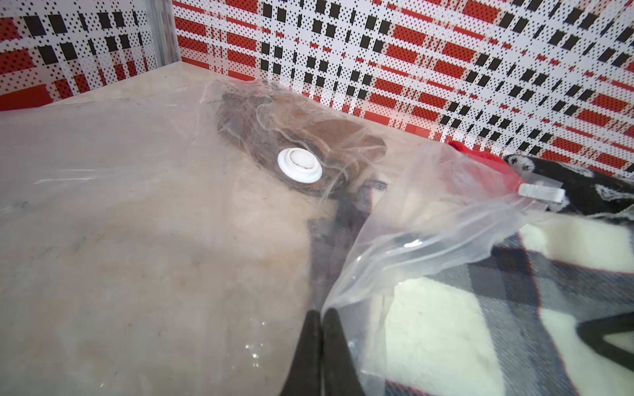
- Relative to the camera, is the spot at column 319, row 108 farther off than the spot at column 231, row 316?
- Yes
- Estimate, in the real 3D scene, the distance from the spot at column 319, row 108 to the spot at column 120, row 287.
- ~455 millimetres
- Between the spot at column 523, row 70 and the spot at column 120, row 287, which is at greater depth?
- The spot at column 523, row 70
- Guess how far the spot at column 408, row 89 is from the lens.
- ~544 millimetres
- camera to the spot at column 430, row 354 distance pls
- ~147 millimetres
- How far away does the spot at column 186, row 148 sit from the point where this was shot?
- ~290 millimetres
